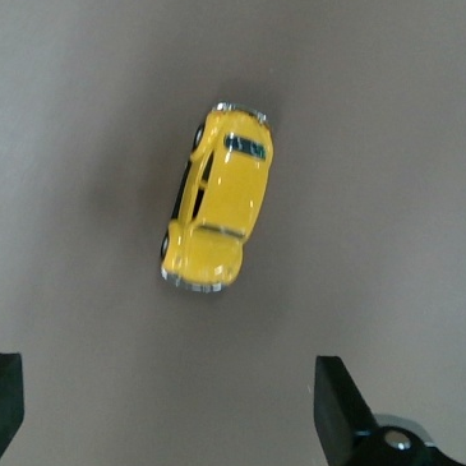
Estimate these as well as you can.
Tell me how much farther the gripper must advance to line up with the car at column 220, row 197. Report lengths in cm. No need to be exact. Around 11 centimetres forward.
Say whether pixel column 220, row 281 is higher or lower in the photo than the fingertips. In the photo, pixel column 220, row 281 appears higher than the fingertips.
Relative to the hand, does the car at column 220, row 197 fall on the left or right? Easy: right.
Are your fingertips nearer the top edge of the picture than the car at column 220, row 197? No.
